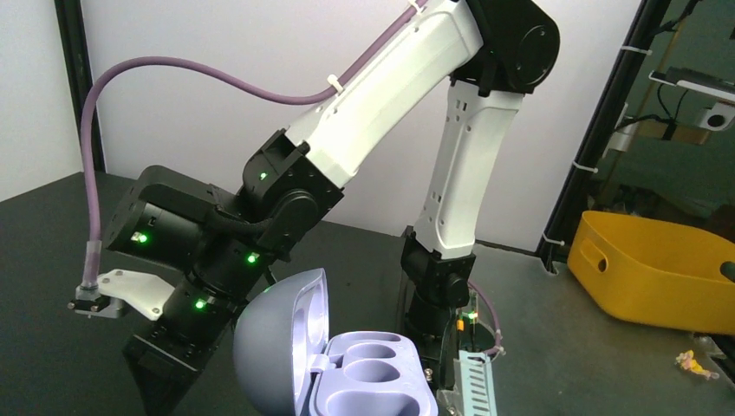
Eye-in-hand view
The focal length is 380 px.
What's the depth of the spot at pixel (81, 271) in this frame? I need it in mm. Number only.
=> 533
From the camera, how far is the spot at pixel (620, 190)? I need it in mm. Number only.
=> 2643
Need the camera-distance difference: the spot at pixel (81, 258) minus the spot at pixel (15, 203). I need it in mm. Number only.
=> -105
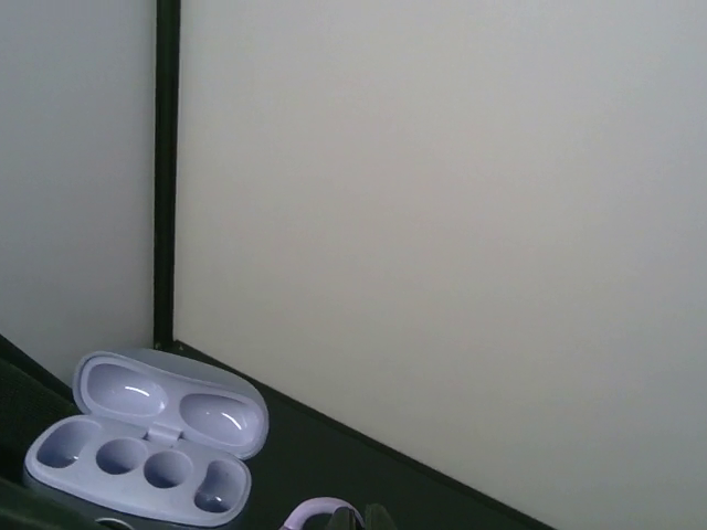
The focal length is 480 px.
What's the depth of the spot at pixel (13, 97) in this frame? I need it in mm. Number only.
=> 641
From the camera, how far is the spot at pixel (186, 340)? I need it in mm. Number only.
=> 996
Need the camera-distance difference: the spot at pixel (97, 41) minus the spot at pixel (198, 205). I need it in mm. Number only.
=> -161
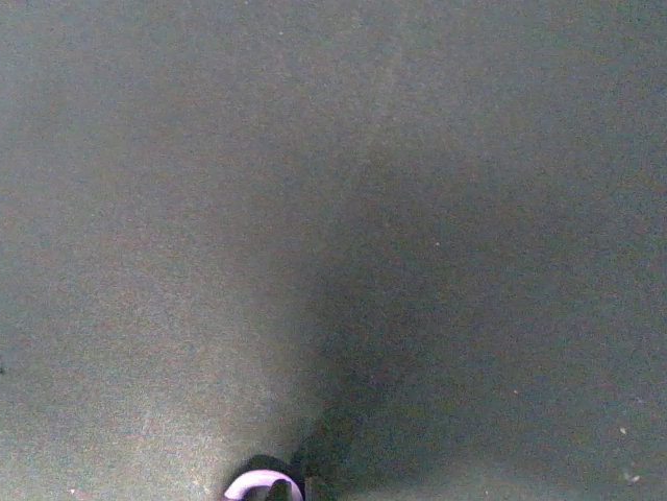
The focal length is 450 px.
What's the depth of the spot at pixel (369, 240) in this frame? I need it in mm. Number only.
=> 106
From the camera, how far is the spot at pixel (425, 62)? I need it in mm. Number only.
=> 103
